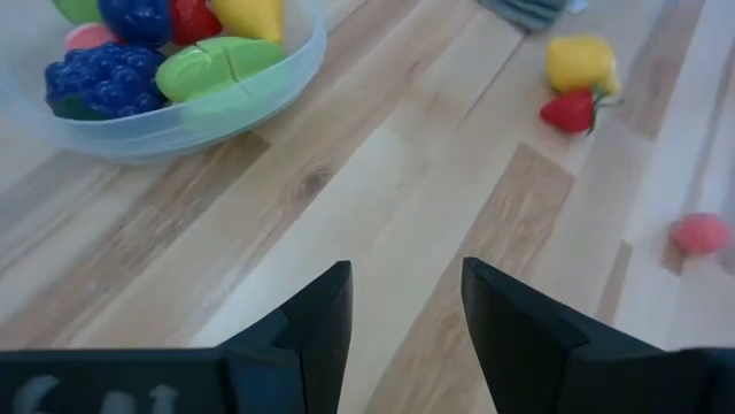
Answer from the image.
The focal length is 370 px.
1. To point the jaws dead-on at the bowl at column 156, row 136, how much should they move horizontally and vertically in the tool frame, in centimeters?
11.1 cm left; 2.9 cm up.
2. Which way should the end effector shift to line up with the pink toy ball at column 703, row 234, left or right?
Right.
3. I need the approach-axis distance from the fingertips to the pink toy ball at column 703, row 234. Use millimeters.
124 mm.
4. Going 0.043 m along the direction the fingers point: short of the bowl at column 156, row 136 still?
Yes.
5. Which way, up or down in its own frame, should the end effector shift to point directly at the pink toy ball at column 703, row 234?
Down.
